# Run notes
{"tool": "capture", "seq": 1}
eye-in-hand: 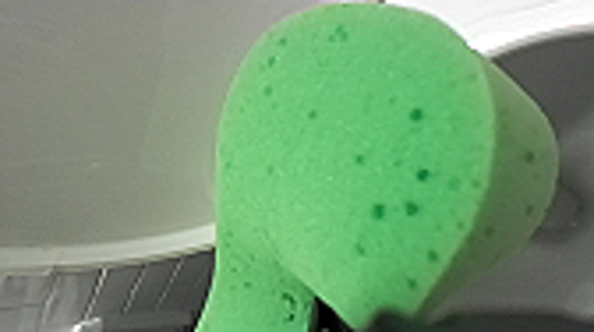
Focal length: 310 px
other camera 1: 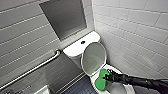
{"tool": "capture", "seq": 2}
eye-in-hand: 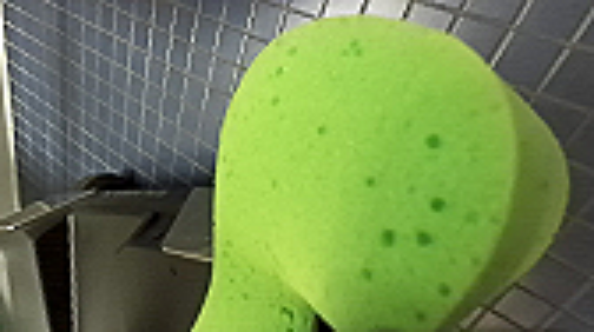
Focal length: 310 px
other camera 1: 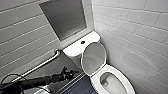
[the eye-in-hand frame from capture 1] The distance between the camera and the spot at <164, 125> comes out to 214 millimetres.
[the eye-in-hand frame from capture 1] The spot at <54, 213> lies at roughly 212 millimetres from the camera.
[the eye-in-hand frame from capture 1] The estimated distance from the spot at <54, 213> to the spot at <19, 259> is 37 millimetres.
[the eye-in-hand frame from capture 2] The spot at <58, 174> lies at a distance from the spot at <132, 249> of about 795 millimetres.
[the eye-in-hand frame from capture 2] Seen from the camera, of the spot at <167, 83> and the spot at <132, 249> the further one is the spot at <167, 83>.
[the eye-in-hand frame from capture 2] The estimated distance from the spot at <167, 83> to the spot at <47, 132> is 516 millimetres.
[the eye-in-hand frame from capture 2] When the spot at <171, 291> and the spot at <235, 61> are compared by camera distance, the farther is the spot at <235, 61>.
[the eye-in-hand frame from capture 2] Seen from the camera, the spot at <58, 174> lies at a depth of 884 millimetres.
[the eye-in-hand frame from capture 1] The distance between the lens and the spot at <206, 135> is 227 millimetres.
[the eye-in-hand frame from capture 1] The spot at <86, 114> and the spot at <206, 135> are 76 millimetres apart.
